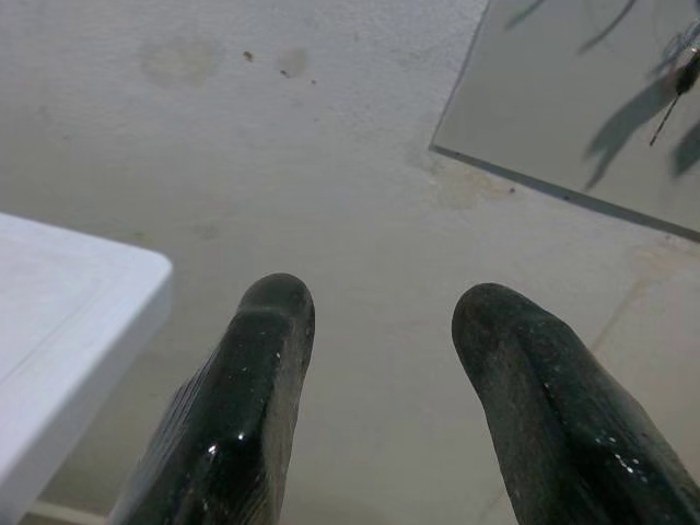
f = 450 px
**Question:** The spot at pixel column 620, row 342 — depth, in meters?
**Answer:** ~0.516 m

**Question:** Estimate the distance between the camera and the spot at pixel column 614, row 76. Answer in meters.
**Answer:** ~0.380 m

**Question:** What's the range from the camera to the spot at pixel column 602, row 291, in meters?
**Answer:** ~0.484 m

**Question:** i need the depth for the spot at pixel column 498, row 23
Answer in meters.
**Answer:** ~0.369 m

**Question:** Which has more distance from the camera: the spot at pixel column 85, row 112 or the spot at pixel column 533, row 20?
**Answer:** the spot at pixel column 85, row 112

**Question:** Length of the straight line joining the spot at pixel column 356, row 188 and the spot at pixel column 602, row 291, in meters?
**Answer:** ~0.294 m

